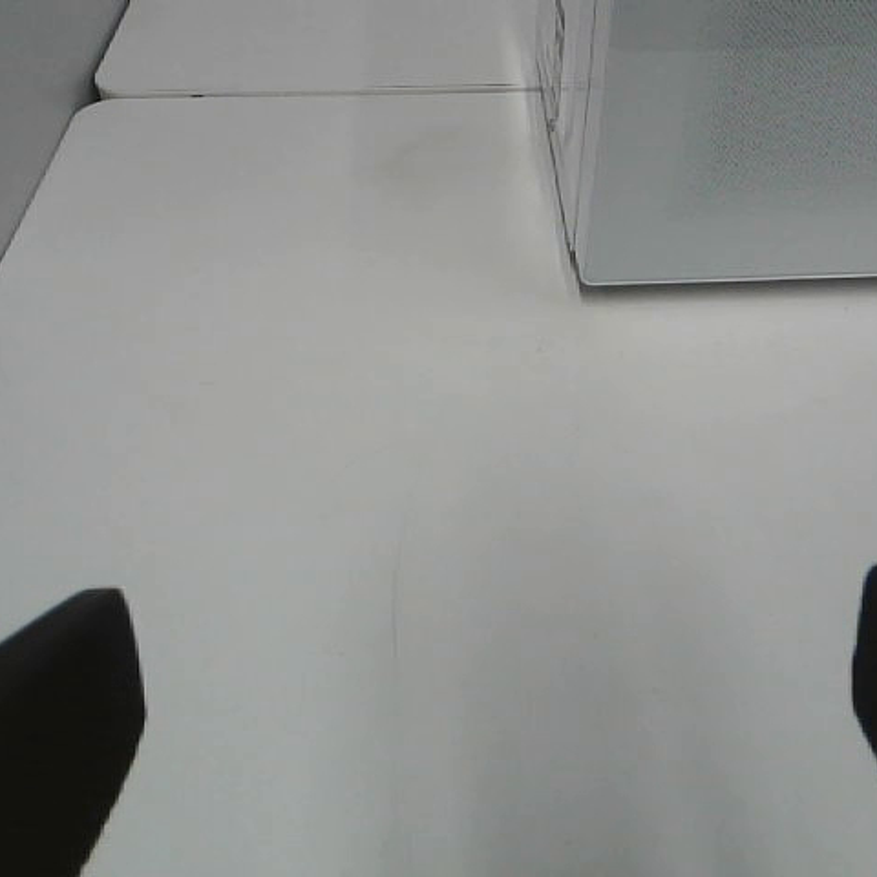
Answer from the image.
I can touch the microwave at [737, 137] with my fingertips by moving 132 mm right, 33 mm up and 375 mm forward.
